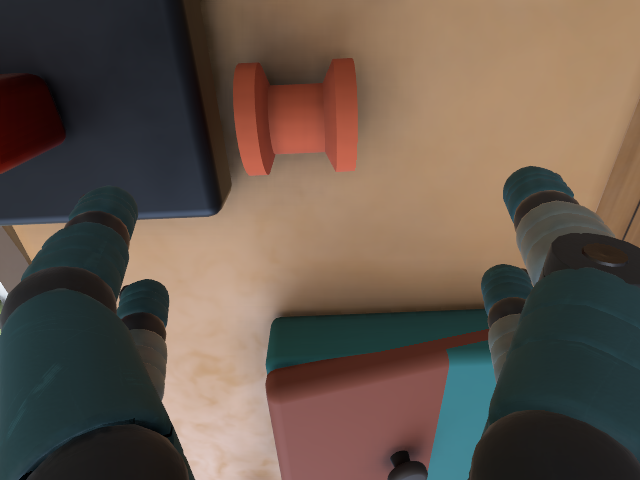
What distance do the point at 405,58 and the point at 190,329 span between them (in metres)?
0.239

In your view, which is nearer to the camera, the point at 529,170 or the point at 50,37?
the point at 529,170

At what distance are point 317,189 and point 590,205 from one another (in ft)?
0.577

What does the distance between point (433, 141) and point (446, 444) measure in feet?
0.749

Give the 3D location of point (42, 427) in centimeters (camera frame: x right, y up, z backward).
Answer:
(-3.3, -2.2, -4.4)

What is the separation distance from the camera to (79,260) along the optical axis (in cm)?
7.8

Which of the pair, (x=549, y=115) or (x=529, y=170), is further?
(x=549, y=115)

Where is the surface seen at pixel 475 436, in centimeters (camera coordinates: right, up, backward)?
(11.8, -14.9, -27.9)

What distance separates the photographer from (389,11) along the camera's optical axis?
0.590ft

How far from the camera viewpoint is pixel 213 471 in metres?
0.393

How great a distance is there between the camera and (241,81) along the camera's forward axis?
15.7 centimetres

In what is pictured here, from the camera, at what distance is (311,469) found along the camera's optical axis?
264 mm

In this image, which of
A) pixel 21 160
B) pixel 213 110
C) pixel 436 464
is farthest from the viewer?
pixel 436 464

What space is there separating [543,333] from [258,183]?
19.0 cm

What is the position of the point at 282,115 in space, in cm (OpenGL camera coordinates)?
(-1.7, 5.6, -16.5)

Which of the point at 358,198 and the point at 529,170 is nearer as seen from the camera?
the point at 529,170

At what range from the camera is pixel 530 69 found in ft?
0.637

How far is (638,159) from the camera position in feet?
3.462

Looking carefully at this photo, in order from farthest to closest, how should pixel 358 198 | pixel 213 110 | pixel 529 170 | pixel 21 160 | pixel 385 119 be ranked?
pixel 358 198
pixel 385 119
pixel 213 110
pixel 21 160
pixel 529 170

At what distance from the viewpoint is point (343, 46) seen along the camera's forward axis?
0.187 m

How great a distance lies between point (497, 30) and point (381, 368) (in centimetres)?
19.8

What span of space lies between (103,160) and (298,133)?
9.4 cm

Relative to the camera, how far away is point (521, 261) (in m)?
0.258
